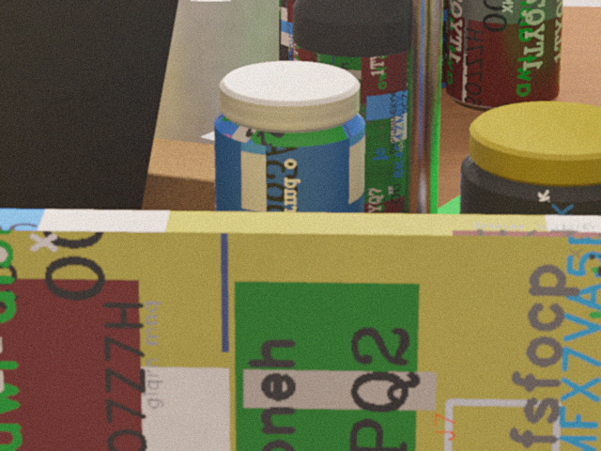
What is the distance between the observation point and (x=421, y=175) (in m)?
1.21

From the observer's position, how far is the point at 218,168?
3.347ft

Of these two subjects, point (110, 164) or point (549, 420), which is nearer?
point (549, 420)

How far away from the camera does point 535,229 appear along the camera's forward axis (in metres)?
0.77

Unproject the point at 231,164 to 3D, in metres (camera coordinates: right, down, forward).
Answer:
(-0.031, -0.027, 1.008)

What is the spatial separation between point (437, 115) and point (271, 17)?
16.9 centimetres

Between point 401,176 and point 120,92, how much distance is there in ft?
0.61

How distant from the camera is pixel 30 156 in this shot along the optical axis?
1.10 meters

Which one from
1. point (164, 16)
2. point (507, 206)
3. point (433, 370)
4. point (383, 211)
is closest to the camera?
point (433, 370)

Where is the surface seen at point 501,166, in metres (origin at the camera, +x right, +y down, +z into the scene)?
(0.088, -0.026, 0.986)

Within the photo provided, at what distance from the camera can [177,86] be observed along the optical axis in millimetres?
1323

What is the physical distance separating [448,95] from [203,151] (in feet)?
0.91

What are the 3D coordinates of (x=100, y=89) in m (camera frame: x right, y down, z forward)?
(-0.098, -0.067, 1.105)

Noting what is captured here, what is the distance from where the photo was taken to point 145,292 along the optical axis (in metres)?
0.77

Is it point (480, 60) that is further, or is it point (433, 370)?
point (480, 60)

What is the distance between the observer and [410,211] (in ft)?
3.99

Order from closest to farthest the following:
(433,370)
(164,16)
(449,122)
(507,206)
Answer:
1. (433,370)
2. (507,206)
3. (164,16)
4. (449,122)

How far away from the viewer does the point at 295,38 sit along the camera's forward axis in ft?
3.98

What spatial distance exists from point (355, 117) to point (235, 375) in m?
0.26

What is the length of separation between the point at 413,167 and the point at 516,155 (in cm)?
22.9

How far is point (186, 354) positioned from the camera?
78.2 cm

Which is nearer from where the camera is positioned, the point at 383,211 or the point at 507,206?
the point at 507,206

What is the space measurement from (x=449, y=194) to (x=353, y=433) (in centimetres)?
52.6
